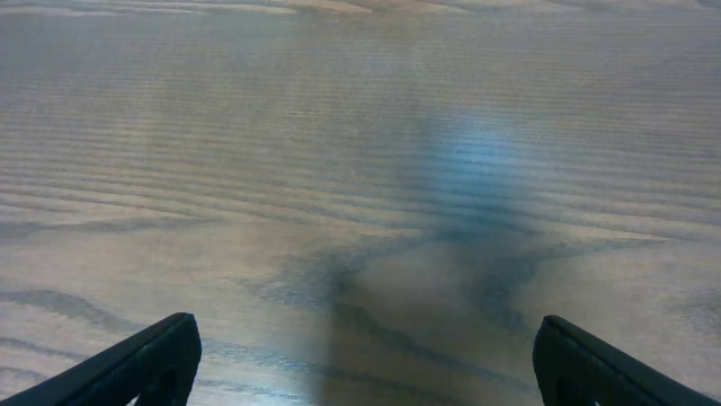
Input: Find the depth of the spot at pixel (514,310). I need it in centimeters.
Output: 18.3 centimeters
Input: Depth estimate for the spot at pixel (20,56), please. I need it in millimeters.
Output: 290 millimeters
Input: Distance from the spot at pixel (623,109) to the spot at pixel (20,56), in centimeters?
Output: 44.6 centimeters
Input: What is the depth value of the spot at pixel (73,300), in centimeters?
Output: 20.2 centimeters
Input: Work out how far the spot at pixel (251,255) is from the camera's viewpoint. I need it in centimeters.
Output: 20.6 centimeters
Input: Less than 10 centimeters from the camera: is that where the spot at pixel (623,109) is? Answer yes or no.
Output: no
